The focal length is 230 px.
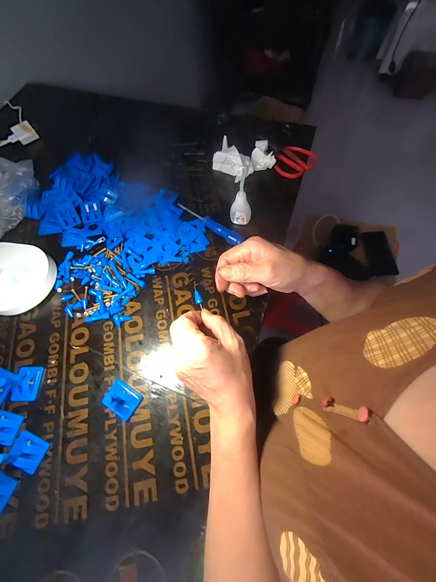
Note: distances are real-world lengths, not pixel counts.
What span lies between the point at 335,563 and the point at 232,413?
0.114 metres

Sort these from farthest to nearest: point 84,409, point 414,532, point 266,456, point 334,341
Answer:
point 84,409 → point 334,341 → point 266,456 → point 414,532

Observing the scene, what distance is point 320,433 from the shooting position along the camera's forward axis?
0.634 ft

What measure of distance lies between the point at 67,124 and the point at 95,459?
732 mm

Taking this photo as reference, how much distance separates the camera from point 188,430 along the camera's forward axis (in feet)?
0.962

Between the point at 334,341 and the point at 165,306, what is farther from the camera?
the point at 165,306

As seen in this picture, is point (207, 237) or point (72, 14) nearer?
point (207, 237)

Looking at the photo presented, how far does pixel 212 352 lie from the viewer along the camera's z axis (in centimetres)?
22.0

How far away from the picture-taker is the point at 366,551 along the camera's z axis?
135 mm

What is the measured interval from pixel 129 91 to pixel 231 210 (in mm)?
1834

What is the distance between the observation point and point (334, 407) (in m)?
0.202

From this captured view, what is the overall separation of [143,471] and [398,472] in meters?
0.264

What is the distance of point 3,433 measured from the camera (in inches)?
11.61

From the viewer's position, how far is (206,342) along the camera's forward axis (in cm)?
22.6

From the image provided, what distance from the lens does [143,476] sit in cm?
27.6

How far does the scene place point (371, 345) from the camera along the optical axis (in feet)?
0.700

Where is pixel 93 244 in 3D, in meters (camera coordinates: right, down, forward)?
(-0.223, -0.082, 0.412)

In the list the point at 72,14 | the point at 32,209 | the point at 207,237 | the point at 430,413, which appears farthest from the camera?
the point at 72,14

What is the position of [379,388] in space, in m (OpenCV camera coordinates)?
(0.125, 0.075, 0.178)

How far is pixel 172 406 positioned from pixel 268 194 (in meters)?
0.403

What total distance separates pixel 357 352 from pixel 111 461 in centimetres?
31.1

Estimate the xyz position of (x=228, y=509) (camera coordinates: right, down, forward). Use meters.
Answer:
(0.009, 0.198, 0.209)

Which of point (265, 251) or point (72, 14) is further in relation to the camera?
point (72, 14)
